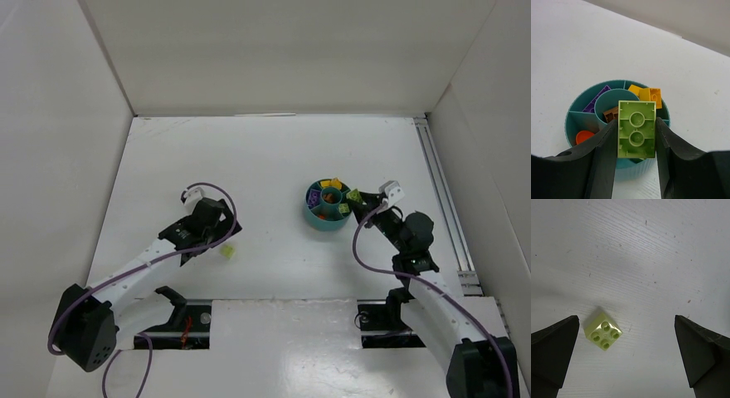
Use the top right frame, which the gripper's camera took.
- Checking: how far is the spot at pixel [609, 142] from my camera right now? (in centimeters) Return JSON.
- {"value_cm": 10.3}
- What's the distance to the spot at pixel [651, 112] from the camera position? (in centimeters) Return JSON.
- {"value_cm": 13.9}
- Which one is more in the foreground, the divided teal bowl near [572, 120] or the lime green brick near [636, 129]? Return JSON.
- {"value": "lime green brick"}
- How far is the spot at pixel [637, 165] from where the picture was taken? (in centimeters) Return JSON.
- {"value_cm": 20.1}
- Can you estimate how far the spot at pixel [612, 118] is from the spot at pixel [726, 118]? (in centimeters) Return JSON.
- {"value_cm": 26.2}
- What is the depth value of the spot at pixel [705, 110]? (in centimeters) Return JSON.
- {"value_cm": 35.9}
